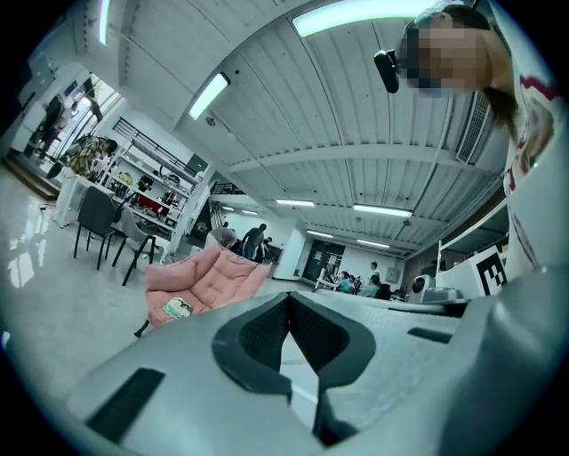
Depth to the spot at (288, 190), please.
About 380.4 centimeters.
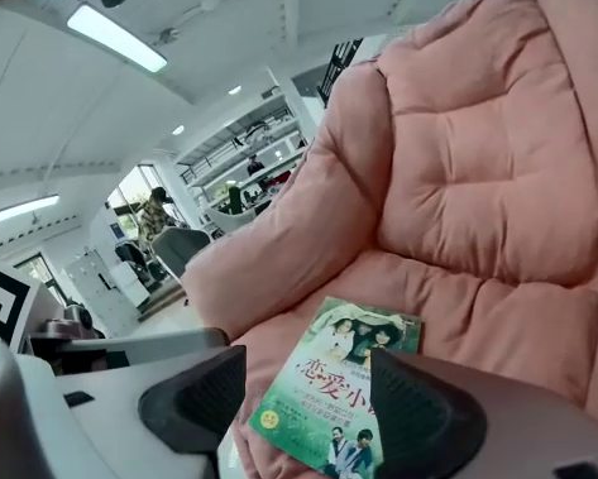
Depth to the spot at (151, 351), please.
About 9.2 centimeters.
